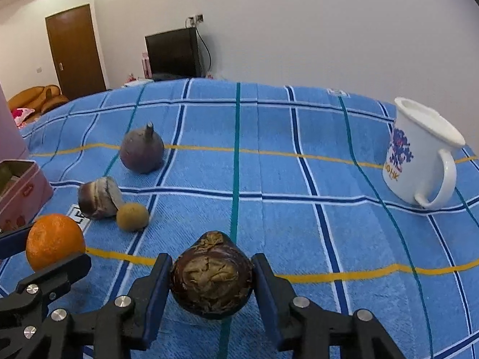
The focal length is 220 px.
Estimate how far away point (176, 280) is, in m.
0.103
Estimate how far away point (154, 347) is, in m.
0.110
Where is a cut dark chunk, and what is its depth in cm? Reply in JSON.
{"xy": [99, 197], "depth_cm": 17.5}
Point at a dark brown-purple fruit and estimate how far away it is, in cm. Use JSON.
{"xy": [212, 275], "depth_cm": 9.7}
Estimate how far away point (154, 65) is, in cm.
185.3
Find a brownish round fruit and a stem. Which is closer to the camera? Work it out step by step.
Brownish round fruit: pixel (132, 217), depth ≈ 17.3 cm
Stem: pixel (142, 152), depth ≈ 22.1 cm
Compare the depths: 17.3 < 22.1
Closer: brownish round fruit
